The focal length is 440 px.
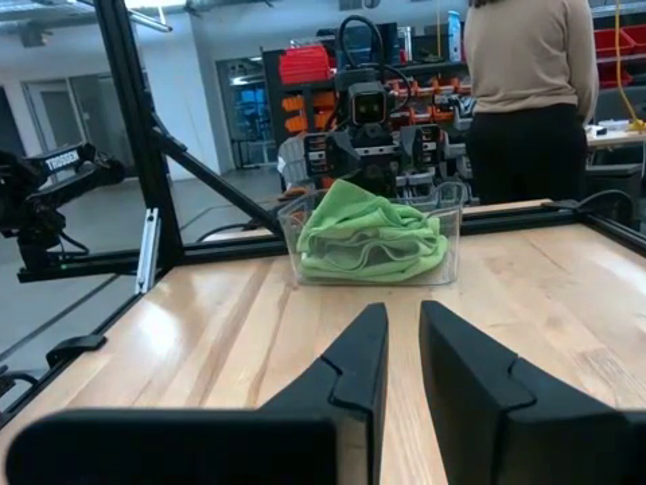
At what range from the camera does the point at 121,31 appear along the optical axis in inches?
26.81

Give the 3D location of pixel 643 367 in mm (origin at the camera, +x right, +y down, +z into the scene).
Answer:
(278, 108, 352)

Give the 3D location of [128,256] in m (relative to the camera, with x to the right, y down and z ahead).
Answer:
(-0.347, 0.026, 0.812)

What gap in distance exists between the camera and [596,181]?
1839 mm

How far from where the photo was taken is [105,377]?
46.8 cm

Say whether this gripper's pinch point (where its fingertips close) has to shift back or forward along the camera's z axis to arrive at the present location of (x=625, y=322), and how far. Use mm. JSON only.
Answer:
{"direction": "forward", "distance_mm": 310}

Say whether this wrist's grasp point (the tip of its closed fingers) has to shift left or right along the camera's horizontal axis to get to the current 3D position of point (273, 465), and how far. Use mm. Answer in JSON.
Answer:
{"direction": "left", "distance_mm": 24}

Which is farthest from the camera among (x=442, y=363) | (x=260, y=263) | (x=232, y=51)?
(x=232, y=51)

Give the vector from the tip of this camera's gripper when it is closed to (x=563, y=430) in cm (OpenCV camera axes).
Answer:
(0.5, 0.0, -6.5)

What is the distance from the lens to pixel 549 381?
6.3cm

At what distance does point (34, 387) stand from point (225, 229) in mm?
533

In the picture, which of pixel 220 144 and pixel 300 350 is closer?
pixel 300 350

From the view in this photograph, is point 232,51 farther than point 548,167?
Yes

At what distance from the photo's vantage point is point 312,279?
2.064 ft

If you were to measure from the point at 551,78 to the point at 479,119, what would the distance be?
0.900 ft

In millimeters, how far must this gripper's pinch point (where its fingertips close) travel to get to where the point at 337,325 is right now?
404

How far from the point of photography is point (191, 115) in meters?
5.71

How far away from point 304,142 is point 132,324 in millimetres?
328

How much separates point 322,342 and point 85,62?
6122 millimetres

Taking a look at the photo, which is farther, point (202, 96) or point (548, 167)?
point (202, 96)

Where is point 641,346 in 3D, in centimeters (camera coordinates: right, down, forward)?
(29.7, 9.7, 37.9)

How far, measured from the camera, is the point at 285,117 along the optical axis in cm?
282.8

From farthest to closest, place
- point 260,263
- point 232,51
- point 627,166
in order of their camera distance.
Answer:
1. point 232,51
2. point 627,166
3. point 260,263

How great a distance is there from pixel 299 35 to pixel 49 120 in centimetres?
322.8

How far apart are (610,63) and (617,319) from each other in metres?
3.66

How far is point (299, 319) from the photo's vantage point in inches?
20.82

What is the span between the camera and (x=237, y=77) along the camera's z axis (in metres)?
5.61
